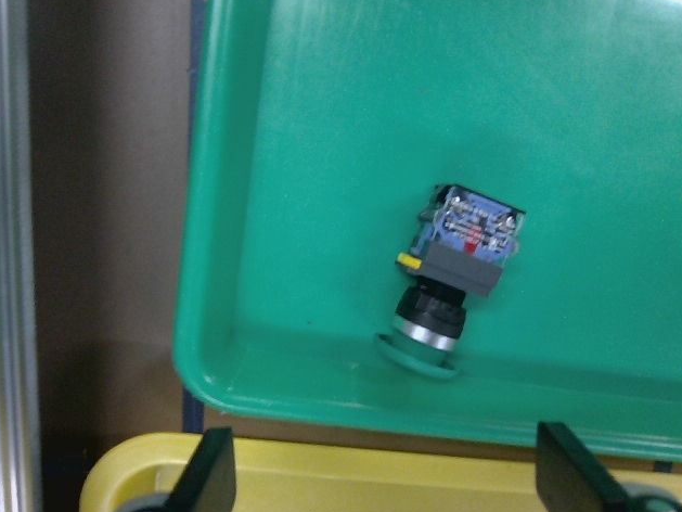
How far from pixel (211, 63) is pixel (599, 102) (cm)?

17.2 centimeters

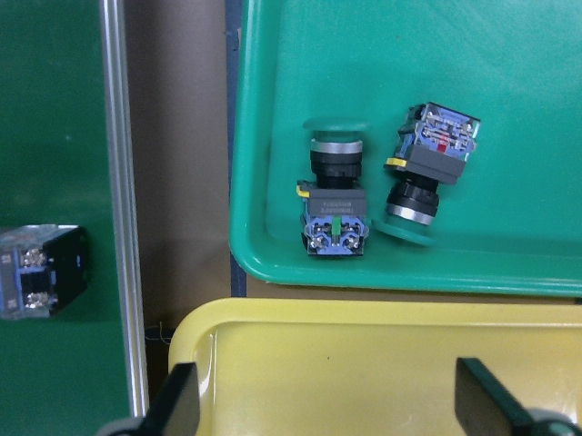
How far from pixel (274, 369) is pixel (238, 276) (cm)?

6.8 centimeters

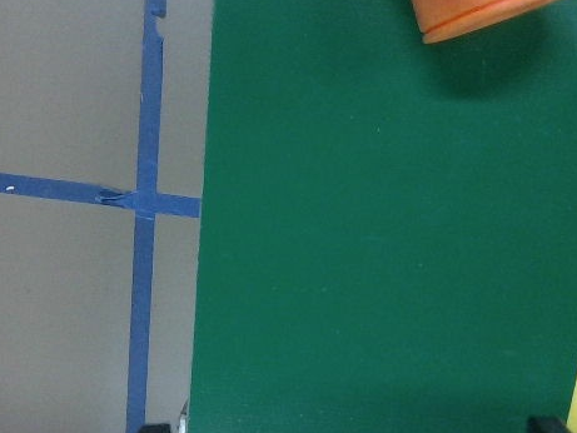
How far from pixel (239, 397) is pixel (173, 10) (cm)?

17.4 centimeters

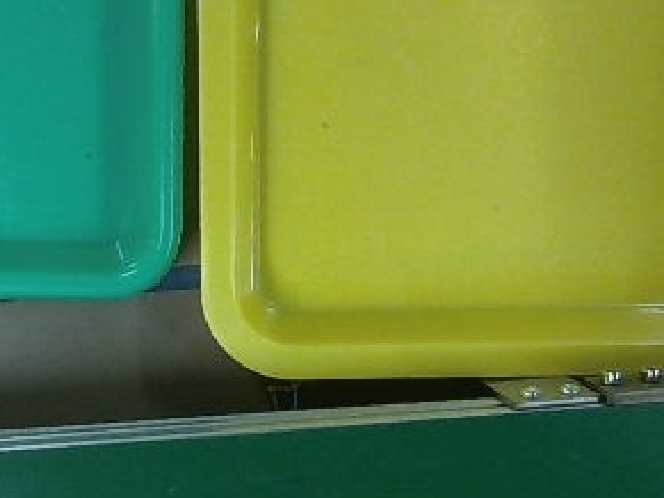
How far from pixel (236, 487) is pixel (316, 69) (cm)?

17.2 centimeters

